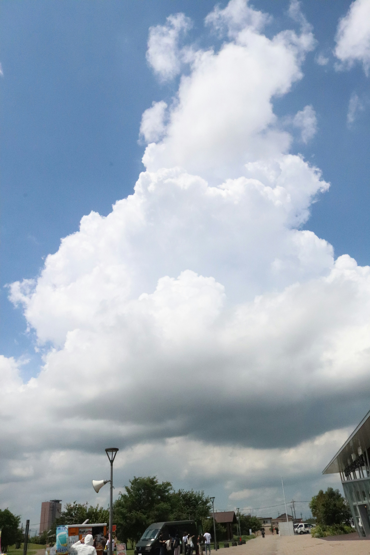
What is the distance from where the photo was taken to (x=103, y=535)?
79.9ft

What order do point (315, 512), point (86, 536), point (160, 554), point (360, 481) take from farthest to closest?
1. point (315, 512)
2. point (360, 481)
3. point (160, 554)
4. point (86, 536)

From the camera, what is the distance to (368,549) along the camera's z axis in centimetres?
2327

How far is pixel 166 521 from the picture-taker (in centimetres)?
4256

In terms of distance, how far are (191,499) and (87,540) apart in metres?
63.2

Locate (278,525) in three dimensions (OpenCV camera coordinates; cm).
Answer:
(1667, 4405, 7519)

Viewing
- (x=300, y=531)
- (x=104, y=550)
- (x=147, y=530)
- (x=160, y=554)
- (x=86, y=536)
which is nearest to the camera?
(x=86, y=536)

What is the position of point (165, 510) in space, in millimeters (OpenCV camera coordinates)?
(-2234, 27388, 49719)

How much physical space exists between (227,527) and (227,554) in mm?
51812

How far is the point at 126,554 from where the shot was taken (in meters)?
30.7

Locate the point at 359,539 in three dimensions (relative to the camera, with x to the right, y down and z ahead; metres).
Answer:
(13.77, 20.72, 33.50)

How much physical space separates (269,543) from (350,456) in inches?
525

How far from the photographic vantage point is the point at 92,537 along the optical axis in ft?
28.6

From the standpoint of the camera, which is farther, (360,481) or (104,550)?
(360,481)

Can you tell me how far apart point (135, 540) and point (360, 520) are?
27.8 metres

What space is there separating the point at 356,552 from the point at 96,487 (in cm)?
1435

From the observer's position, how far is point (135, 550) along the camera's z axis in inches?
1073

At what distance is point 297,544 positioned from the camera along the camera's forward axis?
34.1 meters

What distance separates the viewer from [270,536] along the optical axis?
78.6m

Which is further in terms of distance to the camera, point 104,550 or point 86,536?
point 104,550

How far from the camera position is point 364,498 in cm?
3700

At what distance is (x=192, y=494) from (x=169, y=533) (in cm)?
3909

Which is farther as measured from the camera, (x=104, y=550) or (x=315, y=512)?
(x=315, y=512)
